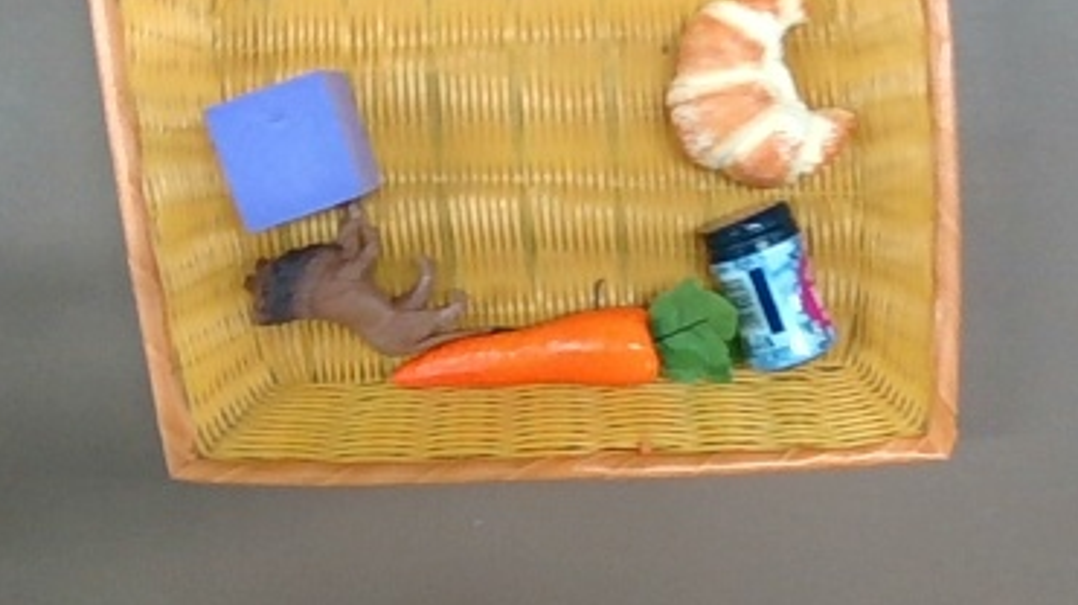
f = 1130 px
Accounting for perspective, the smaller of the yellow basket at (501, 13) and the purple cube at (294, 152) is the purple cube.
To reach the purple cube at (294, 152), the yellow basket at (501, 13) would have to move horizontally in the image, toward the left.
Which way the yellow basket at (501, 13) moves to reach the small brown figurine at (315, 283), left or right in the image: left.
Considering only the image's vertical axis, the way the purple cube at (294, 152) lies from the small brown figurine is up.
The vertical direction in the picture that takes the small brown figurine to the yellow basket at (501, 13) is up.
